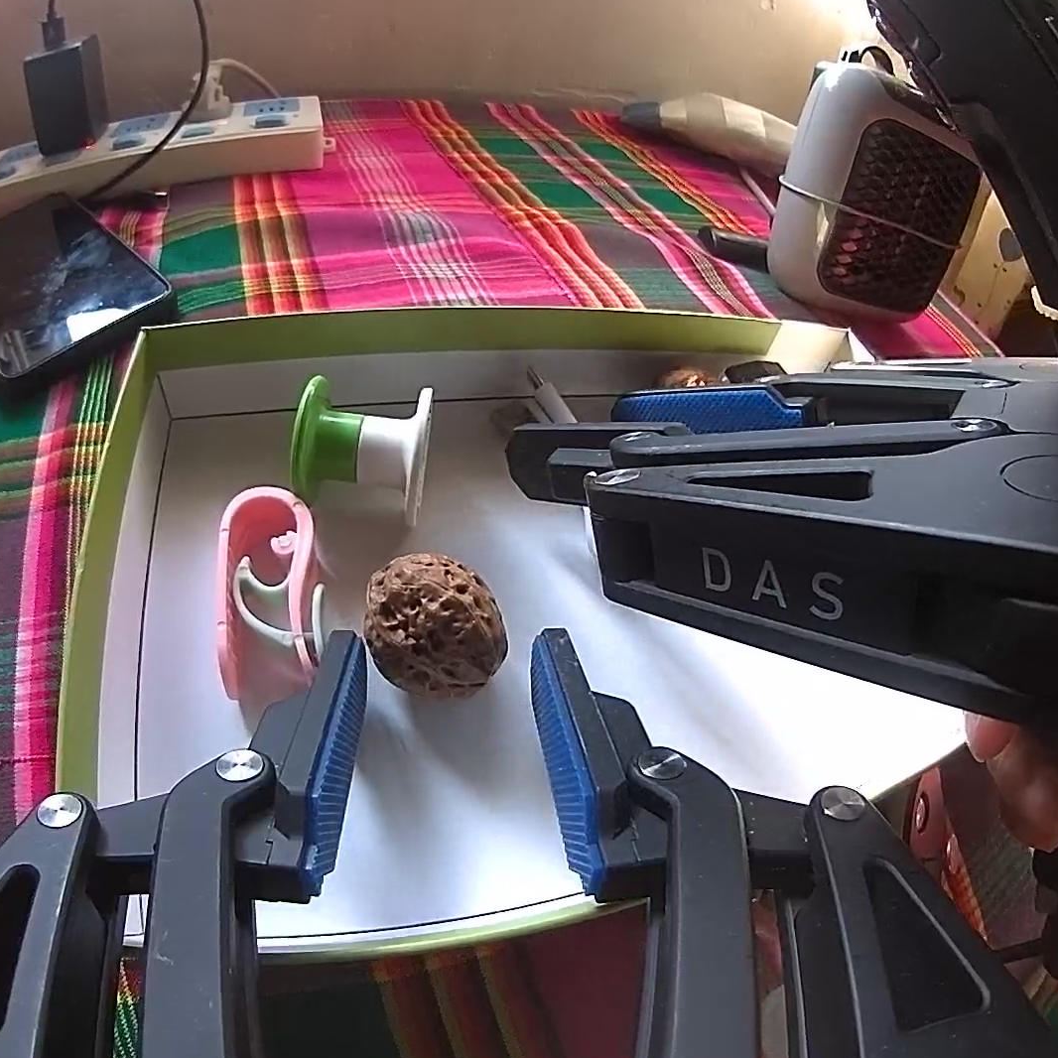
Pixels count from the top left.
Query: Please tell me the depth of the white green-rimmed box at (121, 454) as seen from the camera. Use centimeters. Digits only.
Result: 12.8
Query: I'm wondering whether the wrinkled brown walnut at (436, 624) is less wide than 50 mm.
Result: yes
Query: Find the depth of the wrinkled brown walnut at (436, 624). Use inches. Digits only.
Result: 4.5
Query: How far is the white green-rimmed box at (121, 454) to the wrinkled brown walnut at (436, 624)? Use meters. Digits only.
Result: 0.082
